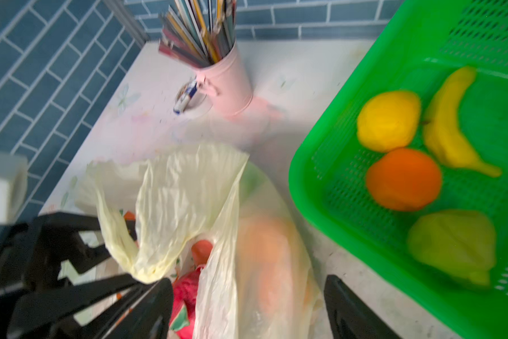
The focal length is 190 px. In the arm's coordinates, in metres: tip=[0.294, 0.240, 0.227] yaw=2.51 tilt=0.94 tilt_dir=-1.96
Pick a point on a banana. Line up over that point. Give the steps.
Banana: at (451, 117)
Where the gripper would land: (288, 276)
Offset right in the image ≈ 0.236 m
Offset up in the image ≈ 0.179 m
Image right, in the arm's axes = (cos(yaw), sin(yaw)) = (cos(2.51), sin(2.51)) = (-0.807, 0.590)
Image up, in the arm's axes = (-sin(yaw), cos(yaw)) = (-0.590, -0.807)
Move = offset right × image right + offset up × image up = 0.236 × (-0.807, 0.590) + 0.179 × (-0.590, -0.807) = (-0.296, -0.005) m
New position = tip + move = (0.294, 0.240) + (-0.296, -0.005) = (-0.002, 0.235) m
Length of the move = √((-0.296)² + (-0.005)²) = 0.296 m
Already lined up (within 0.02 m)? 0.296 ≥ 0.02, so no
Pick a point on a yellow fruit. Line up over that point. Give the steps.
Yellow fruit: at (388, 120)
Where the gripper would land: (288, 276)
Offset right in the image ≈ 0.149 m
Offset up in the image ≈ 0.166 m
Image right, in the arm's axes = (cos(yaw), sin(yaw)) = (cos(2.51), sin(2.51)) = (-0.807, 0.590)
Image up, in the arm's axes = (-sin(yaw), cos(yaw)) = (-0.590, -0.807)
Move = offset right × image right + offset up × image up = 0.149 × (-0.807, 0.590) + 0.166 × (-0.590, -0.807) = (-0.218, -0.046) m
New position = tip + move = (0.294, 0.240) + (-0.218, -0.046) = (0.076, 0.194) m
Length of the move = √((-0.218)² + (-0.046)²) = 0.223 m
Already lined up (within 0.02 m)? 0.223 ≥ 0.02, so no
